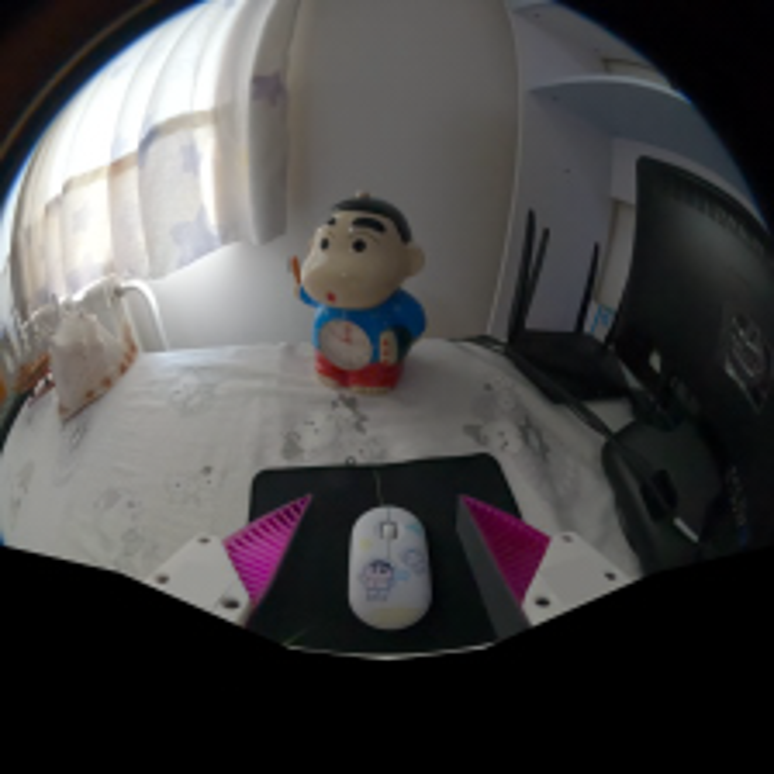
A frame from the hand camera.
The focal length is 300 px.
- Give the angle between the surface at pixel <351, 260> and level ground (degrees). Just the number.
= 64
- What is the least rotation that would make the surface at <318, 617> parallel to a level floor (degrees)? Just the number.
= 0
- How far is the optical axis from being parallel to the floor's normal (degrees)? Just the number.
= 50
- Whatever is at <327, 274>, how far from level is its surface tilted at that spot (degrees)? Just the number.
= 72
